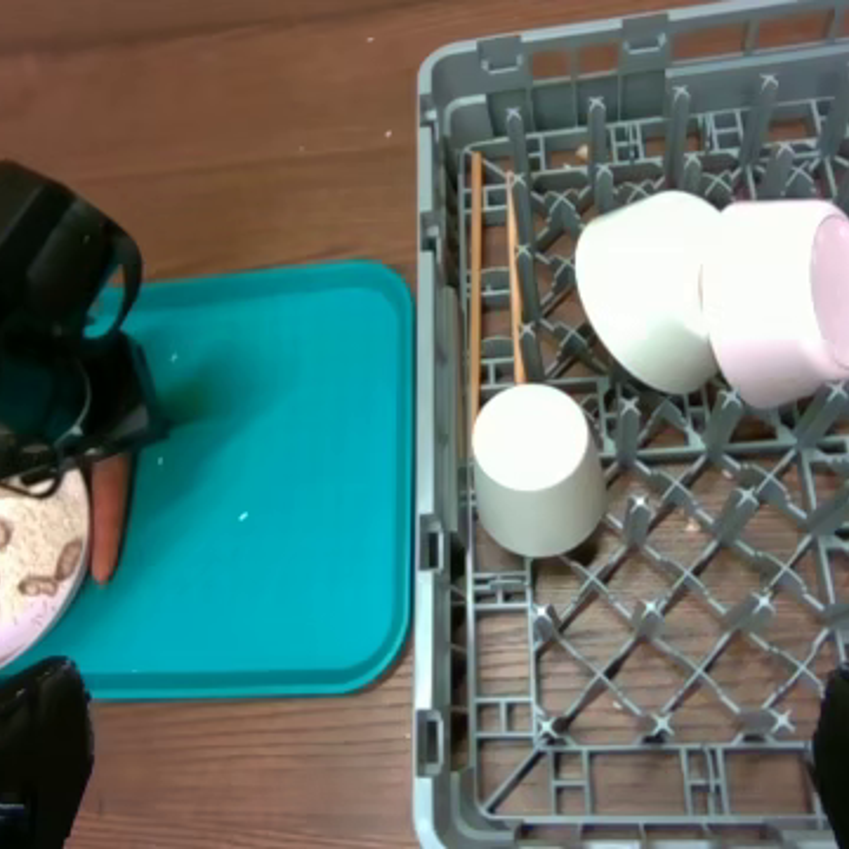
To fit around the small white cup near (x=538, y=475), the fingers should spread 0.062 metres.
In camera coordinates, the small white cup near (x=538, y=475) has a depth of 0.363 metres.
